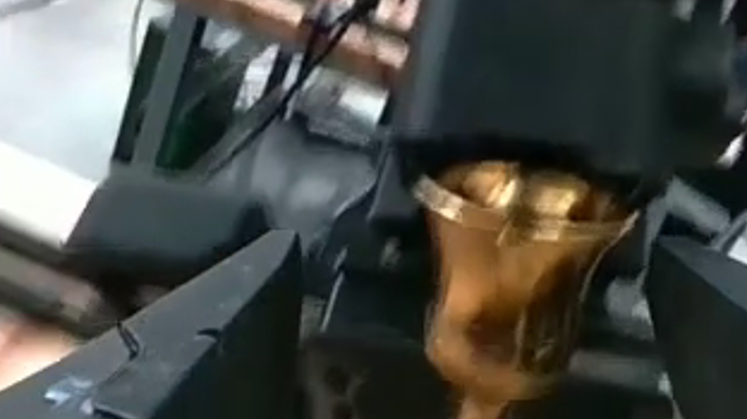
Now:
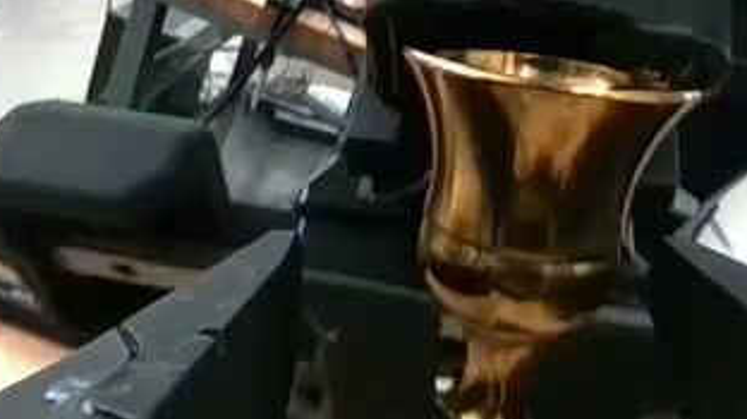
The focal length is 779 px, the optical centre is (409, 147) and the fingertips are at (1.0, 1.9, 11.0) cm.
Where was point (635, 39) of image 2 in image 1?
[594, 172]
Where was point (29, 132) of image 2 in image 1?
[117, 206]
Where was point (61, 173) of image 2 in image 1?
[139, 241]
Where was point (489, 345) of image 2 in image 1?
[480, 399]
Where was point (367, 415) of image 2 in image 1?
out of view
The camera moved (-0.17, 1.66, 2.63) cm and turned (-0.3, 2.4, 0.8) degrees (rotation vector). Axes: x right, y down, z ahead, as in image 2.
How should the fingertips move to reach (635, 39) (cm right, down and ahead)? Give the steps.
Same point in image 1: (594, 172)
Lens distortion: small
Corrected for the turn = (594, 172) rotated by (0.3, -2.4, -0.8) degrees = (560, 165)
Disparity in y = 165 − 39 = 126 px
Pixels from centre = 165 − 147 = 18 px
Depth = (focal length × move down − pixels from centre × move ahead) / disparity = (779 × 1.66 − 18 × 2.63) / 126 = (1293.14 − 47.34) / 126 = 1245.8 / 126 = 9.9 cm
Right of the camera = (x − centre x) × depth / focal length = (635 − 409) × 9.9 / 779 = 2.9 cm
Down from the camera = (y − centre y) × depth / focal length = (39 − 147) × 9.9 / 779 = -1.4 cm
From the fingertips = (right, down, depth) − fingertips = (2.9, -1.4, 9.9) − (1.0, 1.9, 11.0) = (1.9, -3.3, -1.1) cm
Between the fingers? no
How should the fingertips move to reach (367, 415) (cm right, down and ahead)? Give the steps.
Same point in image 1: out of view, so can't triangulate
Depth ≈ 12.3 cm
Right of the camera = (x − centre x) × depth / focal length = (367 − 409) × 12.3 / 779 = -0.7 cm
Down from the camera = (y − centre y) × depth / focal length = (415 − 147) × 12.3 / 779 = 4.2 cm
From the fingertips = (right, down, depth) − fingertips = (-0.7, 4.2, 12.3) − (1.0, 1.9, 11.0) = (-1.7, 2.3, 1.3) cm
Between the fingers? no
